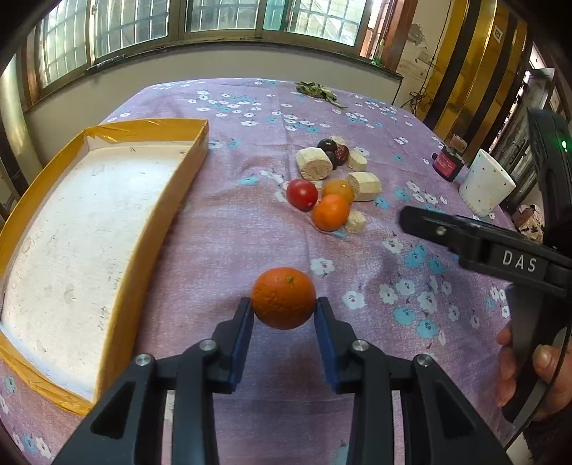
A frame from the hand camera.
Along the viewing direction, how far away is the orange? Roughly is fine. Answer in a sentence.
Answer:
From the lens, the orange is about 104mm away.
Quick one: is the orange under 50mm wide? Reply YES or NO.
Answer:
YES.
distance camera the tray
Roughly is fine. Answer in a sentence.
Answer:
Along the camera's viewing axis, the tray is 194mm out.
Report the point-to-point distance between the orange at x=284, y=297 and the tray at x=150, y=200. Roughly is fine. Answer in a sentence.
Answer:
The distance from the orange to the tray is 179mm.
